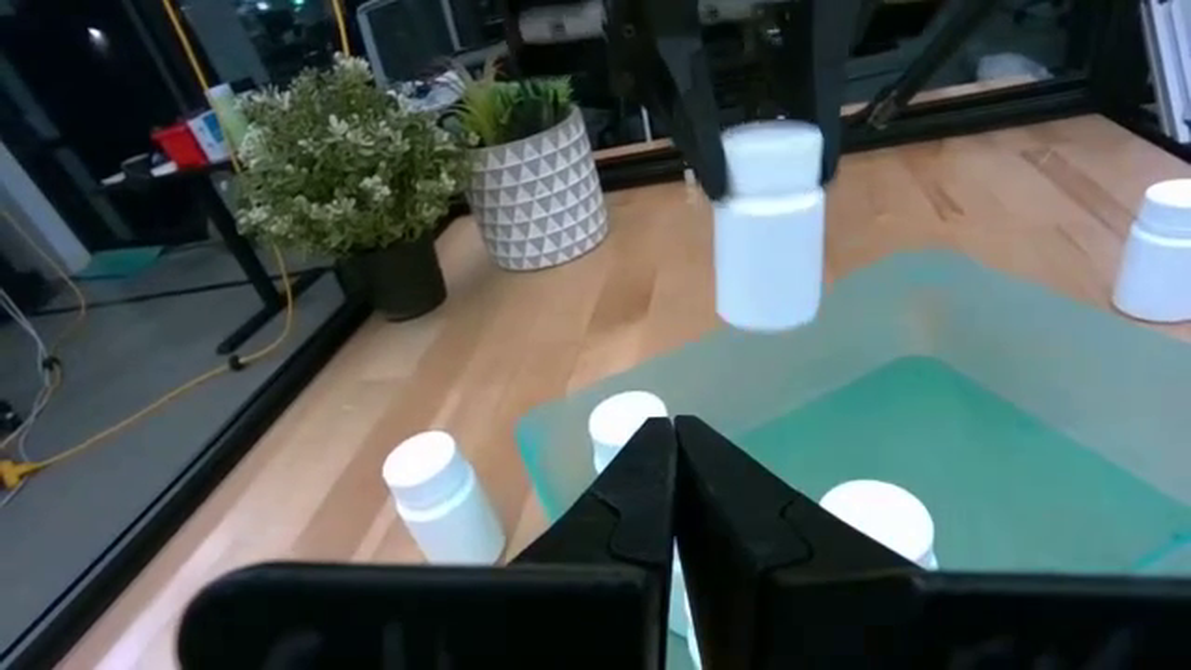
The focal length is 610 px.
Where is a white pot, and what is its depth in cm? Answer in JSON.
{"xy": [535, 196], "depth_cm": 53.9}
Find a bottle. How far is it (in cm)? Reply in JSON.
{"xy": [440, 499], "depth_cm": 27.3}
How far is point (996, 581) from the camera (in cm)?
3.5
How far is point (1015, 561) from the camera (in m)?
0.24
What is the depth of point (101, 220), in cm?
372.2
